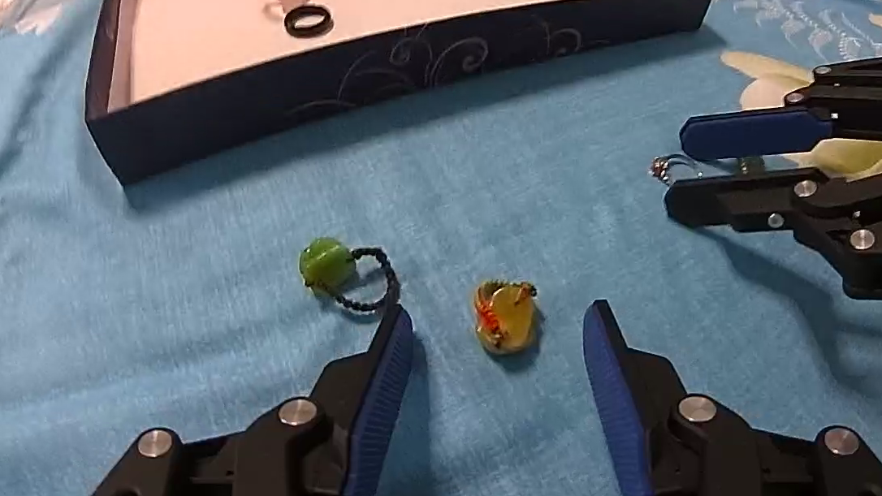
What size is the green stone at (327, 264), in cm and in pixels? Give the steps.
True size ≈ 1.4 cm
Edges: (327, 237), (327, 290)
Apparent size = 290 − 237 = 53 px
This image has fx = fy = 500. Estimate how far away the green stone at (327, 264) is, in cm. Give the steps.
Depth = focal length × true size ÷ apparent size = 500 × 1.4 ÷ 53 = 13.2 cm
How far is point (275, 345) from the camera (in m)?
0.119
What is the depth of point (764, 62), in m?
0.253
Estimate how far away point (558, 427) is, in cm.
11.6
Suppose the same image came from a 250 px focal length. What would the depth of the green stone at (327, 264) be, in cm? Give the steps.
Depth = focal length × true size ÷ apparent size = 250 × 1.4 ÷ 53 = 6.6 cm
